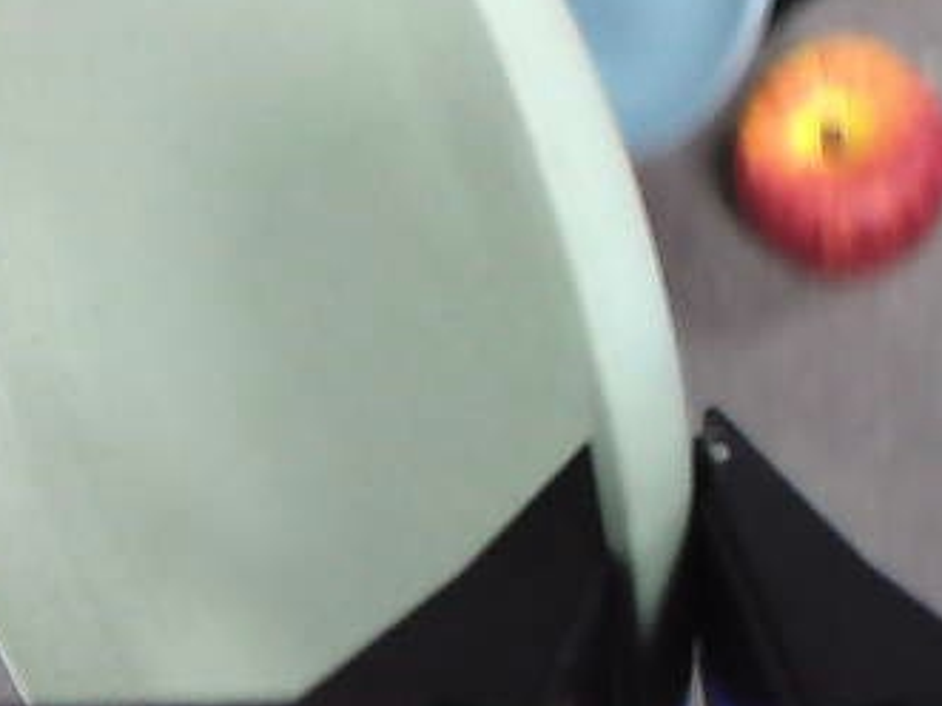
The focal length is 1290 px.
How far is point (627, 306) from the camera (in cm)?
9.8
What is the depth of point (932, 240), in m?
0.434
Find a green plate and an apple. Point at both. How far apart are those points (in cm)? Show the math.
Green plate: pixel (251, 226), depth: about 17.0 cm
Apple: pixel (846, 146), depth: about 38.0 cm
Gap across the image: about 10.9 cm
Depth gap = 38.0 - 17.0 = 21.0 cm
Distance = sqrt(gap across the image^2 + depth gap^2) = sqrt(10.9^2 + 21.0^2) = 23.7 cm
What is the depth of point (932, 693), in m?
0.079
